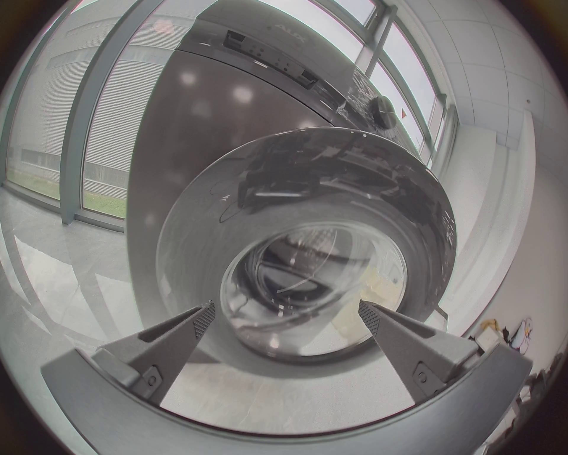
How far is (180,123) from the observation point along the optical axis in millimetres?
125

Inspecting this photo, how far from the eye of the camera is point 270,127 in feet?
0.525

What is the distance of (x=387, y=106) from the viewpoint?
7.13 inches

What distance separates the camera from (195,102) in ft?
0.394

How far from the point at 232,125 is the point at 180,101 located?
0.064 m

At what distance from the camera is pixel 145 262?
173mm

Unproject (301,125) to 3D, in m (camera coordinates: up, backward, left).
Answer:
(0.127, -0.170, -0.023)

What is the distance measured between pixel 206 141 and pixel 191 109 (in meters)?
0.040

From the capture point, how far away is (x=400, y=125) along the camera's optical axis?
22.1 cm

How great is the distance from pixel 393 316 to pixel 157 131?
0.817 feet

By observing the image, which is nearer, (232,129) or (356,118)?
(232,129)

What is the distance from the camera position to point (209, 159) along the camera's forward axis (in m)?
0.155

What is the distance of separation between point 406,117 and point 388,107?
176.0cm

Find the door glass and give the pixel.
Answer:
(308,285)

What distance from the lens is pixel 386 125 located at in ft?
0.637

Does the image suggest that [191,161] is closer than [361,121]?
Yes

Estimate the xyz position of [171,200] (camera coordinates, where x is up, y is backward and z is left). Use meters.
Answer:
(0.031, -0.158, 0.134)
